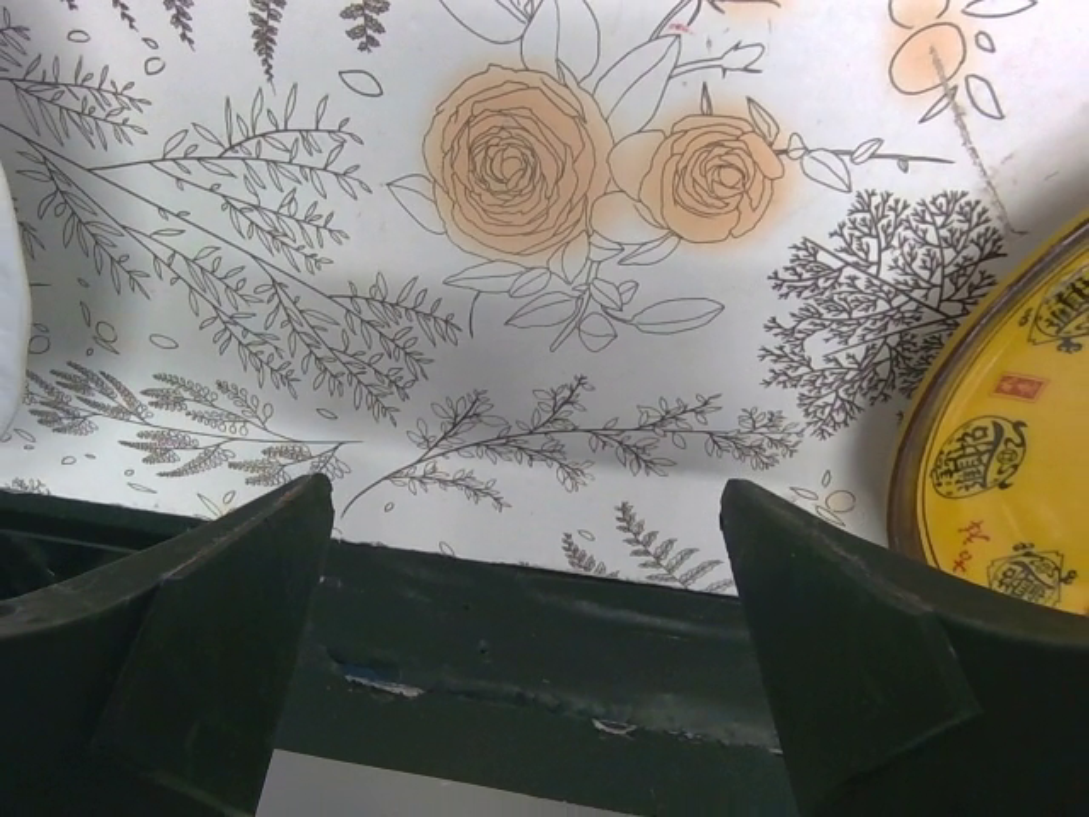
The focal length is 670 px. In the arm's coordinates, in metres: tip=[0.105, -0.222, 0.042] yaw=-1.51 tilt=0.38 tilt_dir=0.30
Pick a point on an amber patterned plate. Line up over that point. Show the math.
Amber patterned plate: pixel (989, 497)
Where the gripper would land: (537, 429)
Gap right in the image ≈ 0.111 m
Gap up in the image ≈ -0.007 m
Image right, in the arm's axes = (cos(yaw), sin(yaw)) = (cos(-1.51), sin(-1.51)) = (0.061, -0.998)
Image up, in the arm's axes = (-sin(yaw), cos(yaw)) = (0.998, 0.061)
Move = gap right × image right + gap up × image up = 0.111 × (0.061, -0.998) + (-0.007) × (0.998, 0.061) = (0.000, -0.111) m
New position = tip + move = (0.105, -0.222) + (0.000, -0.111) = (0.105, -0.333) m
Length of the move = √(0.000² + (-0.111)²) = 0.111 m
Lined up before moving (within 0.02 m)? 0.111 ≥ 0.02, so no
